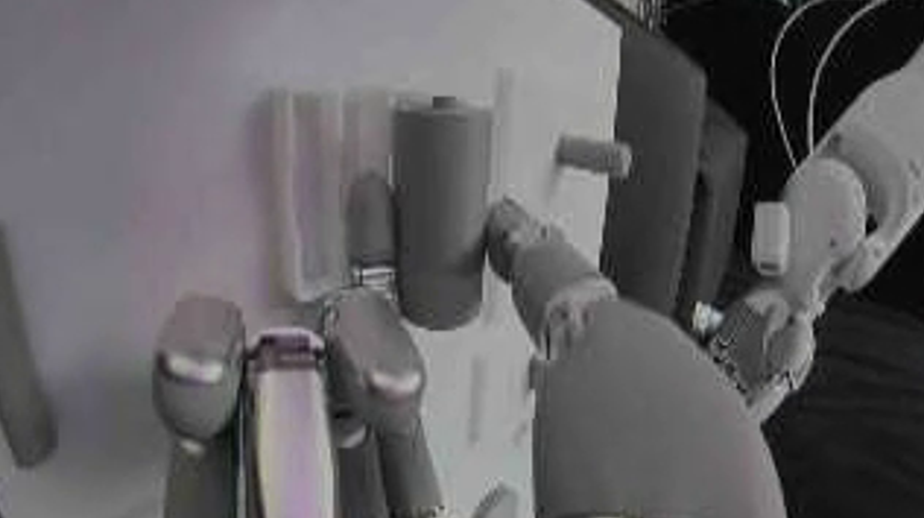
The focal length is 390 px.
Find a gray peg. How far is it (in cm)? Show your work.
Position in the image: (440, 206)
Edges: (396, 213), (486, 213)
Apparent size = 486 − 396 = 90 px
True size ≈ 2.8 cm
Depth = focal length × true size / apparent size = 390 × 2.8 / 90 = 12.1 cm
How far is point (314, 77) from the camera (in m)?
0.120
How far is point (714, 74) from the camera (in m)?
2.536
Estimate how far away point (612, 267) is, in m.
0.359
